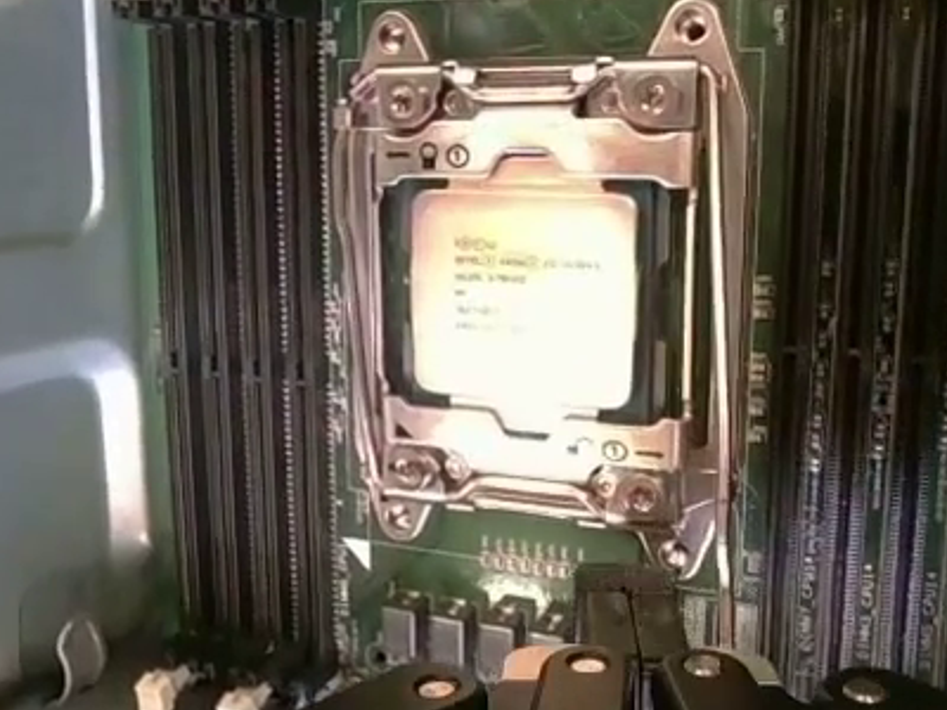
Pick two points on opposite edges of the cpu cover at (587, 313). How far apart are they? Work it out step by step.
Physical span ≈ 7.6 cm
Endpoints: (346, 313), (746, 313)
Apparent span = 746 - 346 = 400 px
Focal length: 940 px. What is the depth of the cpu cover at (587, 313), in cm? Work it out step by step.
Distance from the camera = focal length × physical span / apparent span = 940 × 7.6 / 400 = 17.9 cm
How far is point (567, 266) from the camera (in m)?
0.163
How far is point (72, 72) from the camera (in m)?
0.185
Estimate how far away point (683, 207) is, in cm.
15.7
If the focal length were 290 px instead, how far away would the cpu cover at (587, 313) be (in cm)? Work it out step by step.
Distance from the camera = focal length × physical span / apparent span = 290 × 7.6 / 400 = 5.5 cm
